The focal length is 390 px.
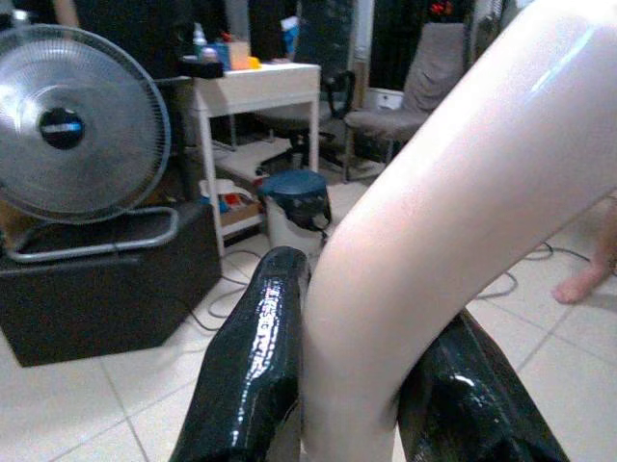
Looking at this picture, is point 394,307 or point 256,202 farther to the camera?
point 256,202

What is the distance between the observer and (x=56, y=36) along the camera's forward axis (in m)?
0.86

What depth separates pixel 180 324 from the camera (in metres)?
1.12

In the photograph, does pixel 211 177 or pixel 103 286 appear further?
pixel 211 177

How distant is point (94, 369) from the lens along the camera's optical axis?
986 mm

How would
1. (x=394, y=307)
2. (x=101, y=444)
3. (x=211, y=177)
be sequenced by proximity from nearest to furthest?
1. (x=394, y=307)
2. (x=101, y=444)
3. (x=211, y=177)

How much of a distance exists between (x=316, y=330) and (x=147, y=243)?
96.6cm

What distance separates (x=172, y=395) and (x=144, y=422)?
0.260 feet

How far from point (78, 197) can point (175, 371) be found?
48.2 cm

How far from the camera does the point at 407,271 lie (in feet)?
0.19

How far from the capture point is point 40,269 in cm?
89.3

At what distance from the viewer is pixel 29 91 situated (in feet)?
2.79

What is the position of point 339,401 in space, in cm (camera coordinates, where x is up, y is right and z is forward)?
(-3.1, 0.6, 6.9)

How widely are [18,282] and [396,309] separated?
3.531ft

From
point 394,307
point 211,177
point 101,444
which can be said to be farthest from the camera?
point 211,177

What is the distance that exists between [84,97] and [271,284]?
98.8 centimetres

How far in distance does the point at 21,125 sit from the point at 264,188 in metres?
0.68

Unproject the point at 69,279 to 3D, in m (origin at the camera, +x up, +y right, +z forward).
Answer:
(-0.126, -0.558, 0.909)

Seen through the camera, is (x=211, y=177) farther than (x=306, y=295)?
Yes

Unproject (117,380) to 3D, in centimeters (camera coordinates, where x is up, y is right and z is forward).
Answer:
(-38.2, -47.0, 95.6)

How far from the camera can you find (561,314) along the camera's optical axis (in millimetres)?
1149

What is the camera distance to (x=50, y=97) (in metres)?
0.86

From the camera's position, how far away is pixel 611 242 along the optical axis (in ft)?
3.46
